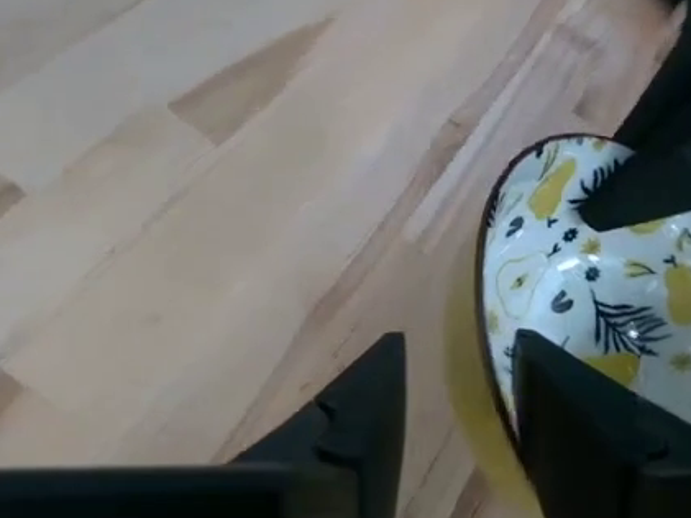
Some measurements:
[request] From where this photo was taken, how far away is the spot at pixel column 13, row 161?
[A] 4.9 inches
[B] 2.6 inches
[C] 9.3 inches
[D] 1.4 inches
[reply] C
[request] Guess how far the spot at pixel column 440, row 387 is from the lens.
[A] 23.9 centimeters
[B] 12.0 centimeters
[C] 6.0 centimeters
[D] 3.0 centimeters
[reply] A
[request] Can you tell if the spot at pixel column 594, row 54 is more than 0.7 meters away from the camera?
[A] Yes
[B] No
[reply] B
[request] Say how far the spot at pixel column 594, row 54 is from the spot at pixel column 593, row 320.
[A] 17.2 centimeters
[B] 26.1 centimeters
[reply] B
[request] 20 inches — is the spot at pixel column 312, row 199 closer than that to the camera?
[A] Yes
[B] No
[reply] A
